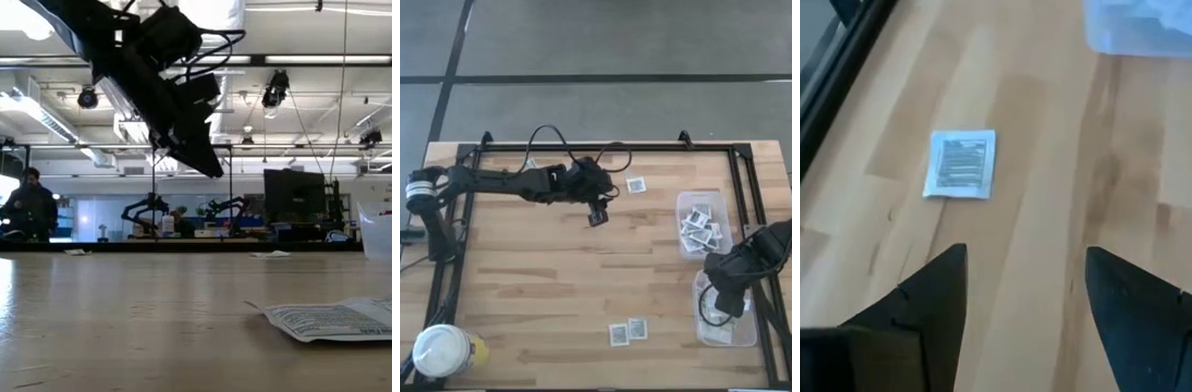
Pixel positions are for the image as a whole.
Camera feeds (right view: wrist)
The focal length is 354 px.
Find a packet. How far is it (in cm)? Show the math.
Location: (962, 165)
Endpoints: (927, 163), (992, 164)
Size in the image = √((992 - 927)² + (164 - 163)²) = 65 px
True size ≈ 5.2 cm
Depth = focal length × true size / size in the image = 354 × 5.2 / 65 = 28.3 cm
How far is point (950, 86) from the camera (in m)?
0.30
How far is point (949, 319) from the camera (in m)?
0.08
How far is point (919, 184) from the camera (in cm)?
26.9
